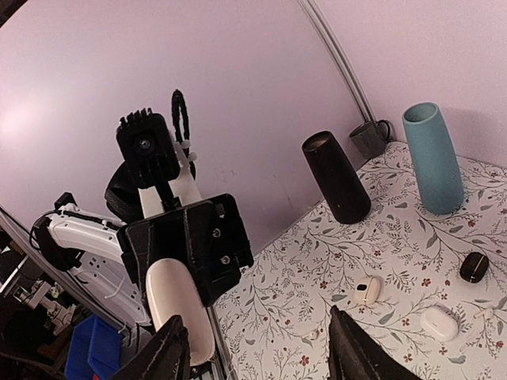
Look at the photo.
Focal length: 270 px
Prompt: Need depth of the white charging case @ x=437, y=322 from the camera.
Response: 29.5 cm

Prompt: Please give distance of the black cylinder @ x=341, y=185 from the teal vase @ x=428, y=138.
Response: 21.6 cm

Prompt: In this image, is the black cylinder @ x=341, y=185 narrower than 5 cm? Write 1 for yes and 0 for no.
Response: 0

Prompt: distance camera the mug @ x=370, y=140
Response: 72.8 cm

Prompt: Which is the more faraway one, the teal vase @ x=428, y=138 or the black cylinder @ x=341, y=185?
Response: the black cylinder

